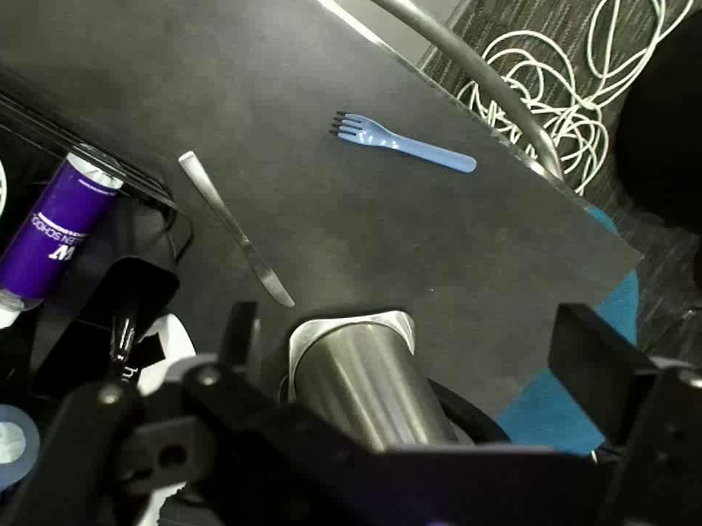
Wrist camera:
front-most of the metal knife at (239,230), point (661,35) - the metal knife at (239,230)
distance from camera to point (333,110) - 53.3 centimeters
camera-to-point (90,485) distance - 8.0 centimeters
